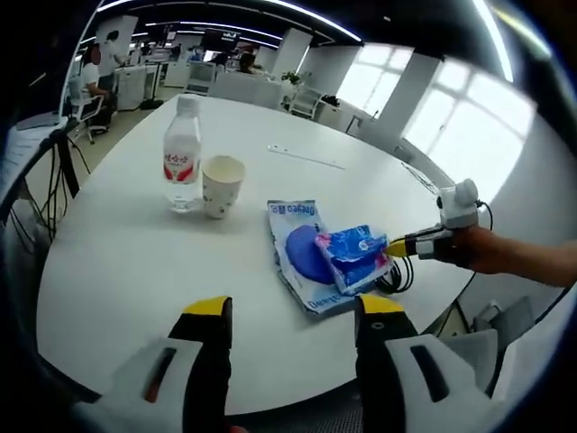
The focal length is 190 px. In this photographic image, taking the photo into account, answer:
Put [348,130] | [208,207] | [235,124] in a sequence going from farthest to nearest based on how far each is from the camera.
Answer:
1. [348,130]
2. [235,124]
3. [208,207]

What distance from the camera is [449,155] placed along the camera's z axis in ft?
6.031

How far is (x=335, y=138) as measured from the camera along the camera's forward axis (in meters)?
0.976

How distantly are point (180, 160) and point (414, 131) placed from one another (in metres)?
3.169

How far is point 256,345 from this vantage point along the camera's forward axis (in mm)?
175

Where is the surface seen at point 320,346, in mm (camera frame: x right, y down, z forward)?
(33, 166, 198)

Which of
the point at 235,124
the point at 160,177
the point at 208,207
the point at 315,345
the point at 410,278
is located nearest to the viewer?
the point at 315,345

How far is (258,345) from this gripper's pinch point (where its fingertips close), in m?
0.116

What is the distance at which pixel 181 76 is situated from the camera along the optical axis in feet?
10.346

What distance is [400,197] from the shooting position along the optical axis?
2.377 feet

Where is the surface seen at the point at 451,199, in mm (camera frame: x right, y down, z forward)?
(247, -25, 225)

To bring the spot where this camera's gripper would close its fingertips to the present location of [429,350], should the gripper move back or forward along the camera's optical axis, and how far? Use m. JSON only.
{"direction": "back", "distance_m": 0.078}

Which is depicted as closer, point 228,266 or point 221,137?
point 228,266

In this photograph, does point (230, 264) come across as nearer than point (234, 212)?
Yes

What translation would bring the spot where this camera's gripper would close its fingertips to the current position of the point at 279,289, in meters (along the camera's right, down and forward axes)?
(-0.018, 0.048, 0.118)

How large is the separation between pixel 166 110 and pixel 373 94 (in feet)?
12.437

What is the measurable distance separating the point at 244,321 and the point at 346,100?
4.648m

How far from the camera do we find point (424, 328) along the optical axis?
0.264 metres

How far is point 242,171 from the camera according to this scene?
26.5 cm

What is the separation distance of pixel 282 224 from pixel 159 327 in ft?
0.804

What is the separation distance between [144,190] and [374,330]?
368 mm

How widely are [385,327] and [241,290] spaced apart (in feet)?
0.622

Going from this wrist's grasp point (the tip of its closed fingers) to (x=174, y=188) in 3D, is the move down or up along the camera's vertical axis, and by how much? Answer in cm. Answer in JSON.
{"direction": "up", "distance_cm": 8.9}

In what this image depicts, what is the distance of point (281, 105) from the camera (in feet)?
9.909

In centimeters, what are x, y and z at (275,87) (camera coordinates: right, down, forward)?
(-12.2, -81.4, 102.2)

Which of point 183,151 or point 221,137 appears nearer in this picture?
point 183,151

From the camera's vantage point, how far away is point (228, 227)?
0.285 meters
